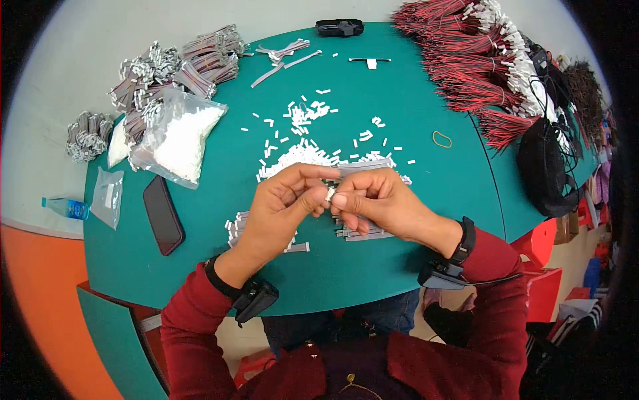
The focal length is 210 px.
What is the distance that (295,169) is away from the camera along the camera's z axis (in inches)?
8.27

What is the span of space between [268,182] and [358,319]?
0.395 metres

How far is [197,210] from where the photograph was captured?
0.324 m

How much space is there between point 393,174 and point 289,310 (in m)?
0.249

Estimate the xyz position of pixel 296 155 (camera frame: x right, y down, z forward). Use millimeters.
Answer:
(-25, -62, 319)

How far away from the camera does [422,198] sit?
29.2 cm

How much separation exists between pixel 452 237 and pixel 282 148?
28.1cm

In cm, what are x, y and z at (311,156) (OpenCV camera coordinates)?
(-0.1, -6.0, 31.6)

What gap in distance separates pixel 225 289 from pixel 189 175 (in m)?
0.219

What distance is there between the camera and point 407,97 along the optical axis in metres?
0.320

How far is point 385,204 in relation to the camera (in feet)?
0.646

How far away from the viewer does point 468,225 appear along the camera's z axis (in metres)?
0.206

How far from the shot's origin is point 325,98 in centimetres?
33.8

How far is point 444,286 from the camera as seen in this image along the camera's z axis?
0.666ft

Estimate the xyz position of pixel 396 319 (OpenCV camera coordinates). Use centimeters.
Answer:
(20.5, 30.1, 39.8)

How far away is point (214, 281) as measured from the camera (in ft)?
0.716

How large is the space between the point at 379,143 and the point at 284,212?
200 mm

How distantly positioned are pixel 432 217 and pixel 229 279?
0.800ft
